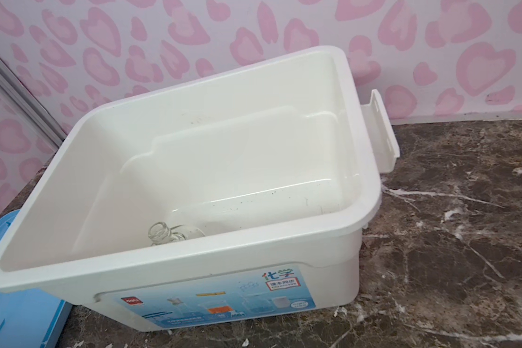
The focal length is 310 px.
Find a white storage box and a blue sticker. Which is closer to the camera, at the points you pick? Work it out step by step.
White storage box: pixel (248, 154), depth ≈ 42.9 cm
Blue sticker: pixel (267, 292), depth ≈ 30.0 cm
Compare the depths: 30.0 < 42.9
Closer: blue sticker
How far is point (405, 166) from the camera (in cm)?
44.5
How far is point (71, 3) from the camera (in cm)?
52.0
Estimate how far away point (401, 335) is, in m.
0.315
